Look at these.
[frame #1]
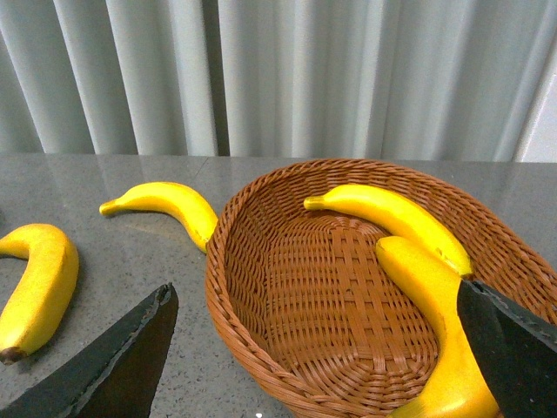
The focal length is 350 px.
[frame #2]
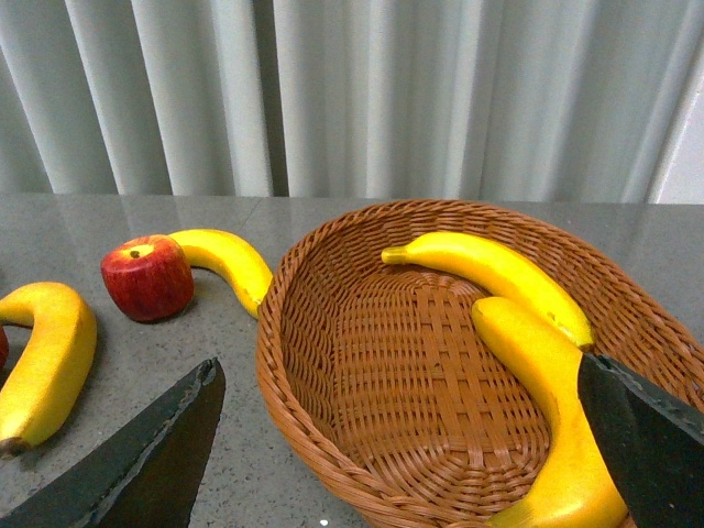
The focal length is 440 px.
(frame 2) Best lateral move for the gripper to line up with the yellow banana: right.
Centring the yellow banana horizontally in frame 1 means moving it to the left.
